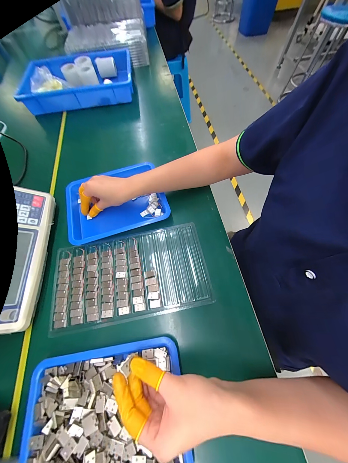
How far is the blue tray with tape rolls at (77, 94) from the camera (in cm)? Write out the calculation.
Endpoints: (14, 95), (132, 78)
Actual size ≈ 41.8 cm
Size in pixels = √((132 − 14)² + (95 − 78)²) = 119 px
Focal length ≈ 170 px
Depth = focal length × actual size ÷ size in pixels = 170 × 41.8 ÷ 119 = 59.7 cm
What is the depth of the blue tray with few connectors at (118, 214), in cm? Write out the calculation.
Endpoints: (67, 225), (166, 196)
Actual size ≈ 23.6 cm
Size in pixels = √((166 − 67)² + (225 − 196)²) = 103 px
Depth = focal length × actual size ÷ size in pixels = 170 × 23.6 ÷ 103 = 39.0 cm
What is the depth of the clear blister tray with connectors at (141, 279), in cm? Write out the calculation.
Endpoints: (51, 296), (206, 265)
Actual size ≈ 30.6 cm
Size in pixels = √((206 − 51)² + (296 − 265)²) = 158 px
Depth = focal length × actual size ÷ size in pixels = 170 × 30.6 ÷ 158 = 32.9 cm
